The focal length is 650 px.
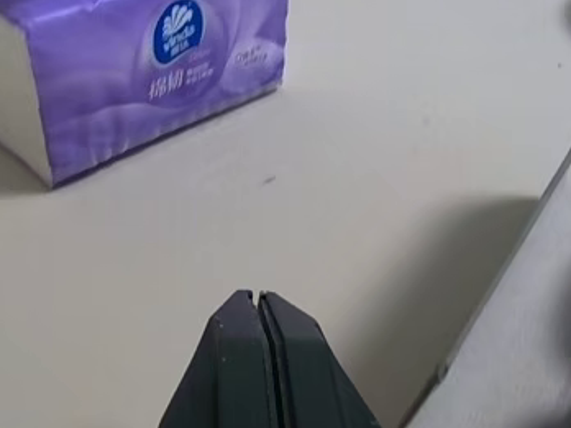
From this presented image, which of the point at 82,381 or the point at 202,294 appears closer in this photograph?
the point at 82,381

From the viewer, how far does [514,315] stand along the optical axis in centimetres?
19.4

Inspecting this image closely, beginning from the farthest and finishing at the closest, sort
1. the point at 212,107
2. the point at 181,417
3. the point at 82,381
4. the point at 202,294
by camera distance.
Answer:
the point at 212,107
the point at 202,294
the point at 82,381
the point at 181,417

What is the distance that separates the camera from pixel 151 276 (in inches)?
7.91

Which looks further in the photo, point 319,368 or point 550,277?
point 550,277

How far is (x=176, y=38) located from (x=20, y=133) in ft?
0.22

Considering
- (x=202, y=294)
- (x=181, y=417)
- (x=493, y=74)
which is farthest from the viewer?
(x=493, y=74)

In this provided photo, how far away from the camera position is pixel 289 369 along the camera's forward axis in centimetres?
9.1

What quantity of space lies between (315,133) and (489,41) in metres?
0.13

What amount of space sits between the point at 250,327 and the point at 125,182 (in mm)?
151

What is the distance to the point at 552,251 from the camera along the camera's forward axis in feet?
0.72

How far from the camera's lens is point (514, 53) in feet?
1.13

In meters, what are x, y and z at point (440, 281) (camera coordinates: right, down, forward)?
(0.048, 0.022, 0.209)

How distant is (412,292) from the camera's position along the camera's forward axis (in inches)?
8.02

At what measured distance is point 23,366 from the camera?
0.17 meters

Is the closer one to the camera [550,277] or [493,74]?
[550,277]

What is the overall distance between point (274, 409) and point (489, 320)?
0.12 m

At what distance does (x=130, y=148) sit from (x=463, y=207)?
0.411 ft

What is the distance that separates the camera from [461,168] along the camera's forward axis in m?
0.26

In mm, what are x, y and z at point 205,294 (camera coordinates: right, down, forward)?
(-25, 25, 196)

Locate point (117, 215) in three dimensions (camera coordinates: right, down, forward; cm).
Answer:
(-5.9, 0.1, 22.3)

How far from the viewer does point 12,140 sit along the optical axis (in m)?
0.24

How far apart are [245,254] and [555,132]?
0.15 meters
